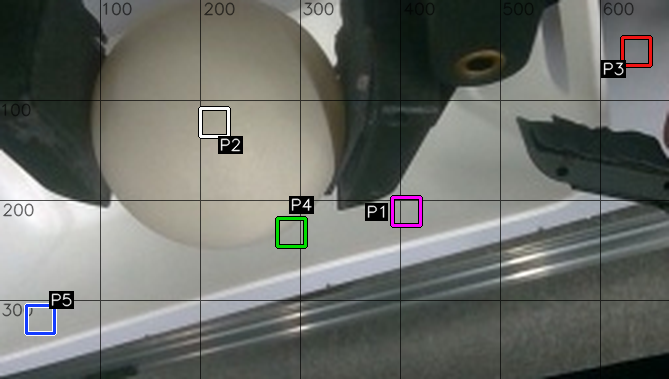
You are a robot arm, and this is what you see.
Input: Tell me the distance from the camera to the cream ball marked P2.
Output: 0.083 meters.
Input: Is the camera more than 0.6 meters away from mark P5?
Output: No.
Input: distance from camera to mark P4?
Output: 0.241 meters.
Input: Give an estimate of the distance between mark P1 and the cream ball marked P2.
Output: 0.154 meters.
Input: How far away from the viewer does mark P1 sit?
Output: 0.229 meters.
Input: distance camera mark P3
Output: 0.286 meters.
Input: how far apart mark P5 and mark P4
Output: 0.122 meters.
